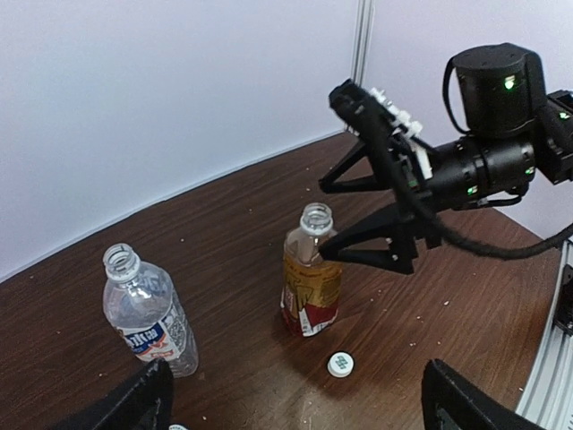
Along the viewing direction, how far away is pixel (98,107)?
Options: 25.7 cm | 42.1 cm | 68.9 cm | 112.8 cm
42.1 cm
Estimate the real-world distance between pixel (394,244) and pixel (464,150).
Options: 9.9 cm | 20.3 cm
9.9 cm
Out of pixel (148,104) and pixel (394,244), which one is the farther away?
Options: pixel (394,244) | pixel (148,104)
pixel (148,104)
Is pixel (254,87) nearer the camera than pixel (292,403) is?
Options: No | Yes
No
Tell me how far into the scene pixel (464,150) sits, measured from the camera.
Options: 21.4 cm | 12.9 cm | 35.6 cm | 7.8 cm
21.4 cm
